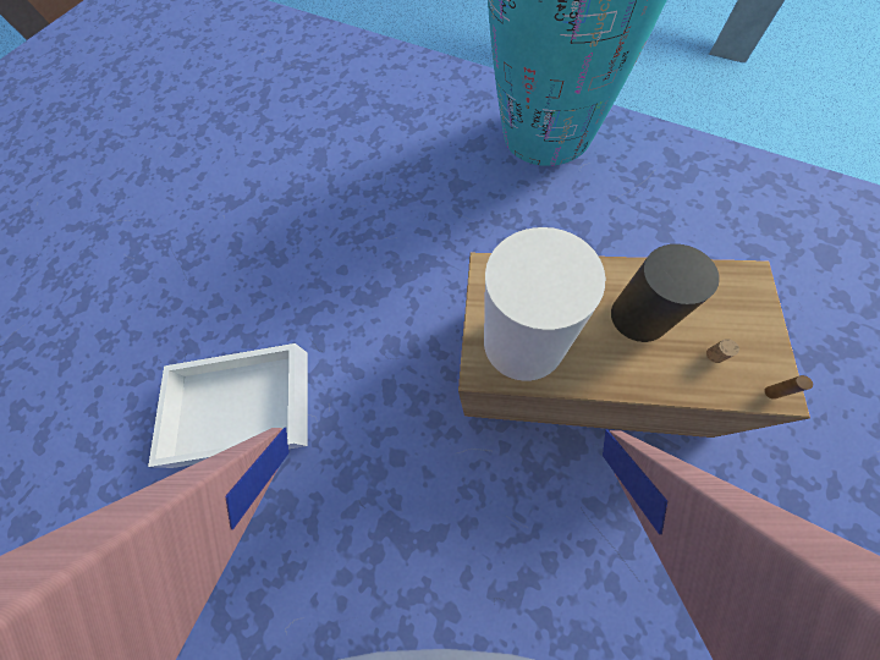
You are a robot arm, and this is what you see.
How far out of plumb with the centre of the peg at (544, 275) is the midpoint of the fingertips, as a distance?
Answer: 0.046 metres
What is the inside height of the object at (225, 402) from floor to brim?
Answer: 0.011 metres
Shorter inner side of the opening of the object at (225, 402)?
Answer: 0.044 metres
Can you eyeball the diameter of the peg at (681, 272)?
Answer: 0.020 metres
